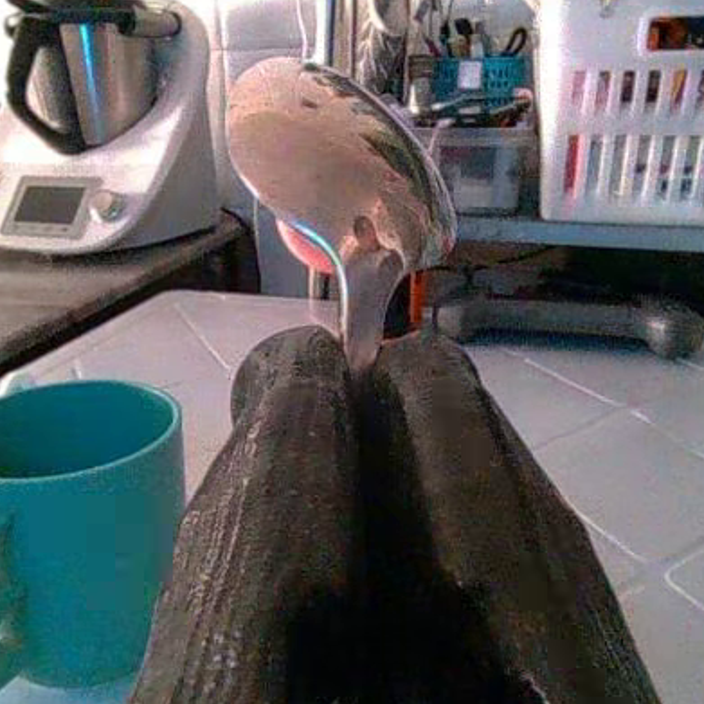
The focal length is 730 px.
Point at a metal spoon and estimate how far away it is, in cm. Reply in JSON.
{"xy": [333, 164], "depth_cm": 12.1}
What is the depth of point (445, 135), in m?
0.639
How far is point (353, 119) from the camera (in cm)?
12.6
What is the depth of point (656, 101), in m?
0.575
